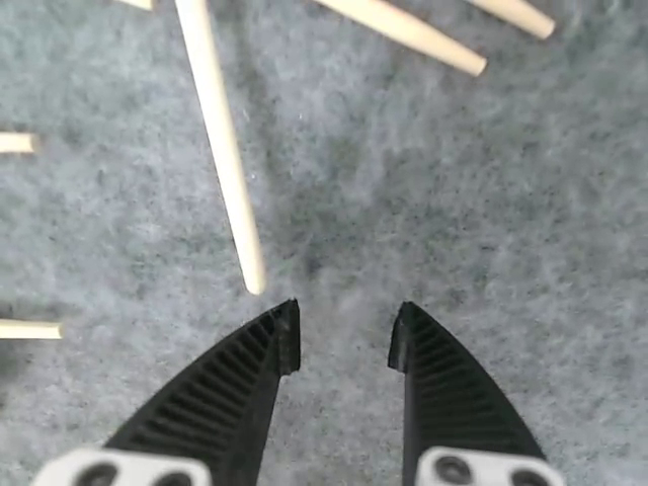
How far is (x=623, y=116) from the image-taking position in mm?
108

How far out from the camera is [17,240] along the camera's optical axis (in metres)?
0.12

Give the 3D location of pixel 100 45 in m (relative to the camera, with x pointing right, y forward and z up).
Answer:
(-0.054, 0.106, 0.046)

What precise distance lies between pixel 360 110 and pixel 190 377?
71mm

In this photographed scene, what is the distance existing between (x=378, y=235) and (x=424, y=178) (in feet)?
0.06

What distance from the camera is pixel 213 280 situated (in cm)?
12.8

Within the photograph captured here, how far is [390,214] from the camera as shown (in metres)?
0.12

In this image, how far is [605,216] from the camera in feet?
0.39

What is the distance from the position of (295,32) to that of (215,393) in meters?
0.08

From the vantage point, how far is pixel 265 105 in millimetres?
110

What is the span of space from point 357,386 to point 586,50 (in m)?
0.11

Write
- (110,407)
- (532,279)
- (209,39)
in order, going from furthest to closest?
(110,407)
(532,279)
(209,39)

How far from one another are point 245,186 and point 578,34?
8.2cm

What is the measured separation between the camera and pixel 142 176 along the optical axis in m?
0.12

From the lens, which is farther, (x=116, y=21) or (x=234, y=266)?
(x=234, y=266)

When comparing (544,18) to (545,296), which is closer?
(544,18)

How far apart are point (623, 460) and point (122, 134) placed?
182mm

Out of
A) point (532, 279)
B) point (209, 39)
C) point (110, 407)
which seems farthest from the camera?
point (110, 407)

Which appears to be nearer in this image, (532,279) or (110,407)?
(532,279)

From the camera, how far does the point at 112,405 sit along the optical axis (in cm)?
14.7

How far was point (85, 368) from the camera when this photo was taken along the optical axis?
0.462ft

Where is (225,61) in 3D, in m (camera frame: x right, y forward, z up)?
(-0.025, 0.107, 0.043)

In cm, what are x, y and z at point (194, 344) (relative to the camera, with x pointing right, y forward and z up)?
(-4.1, 13.6, -3.0)
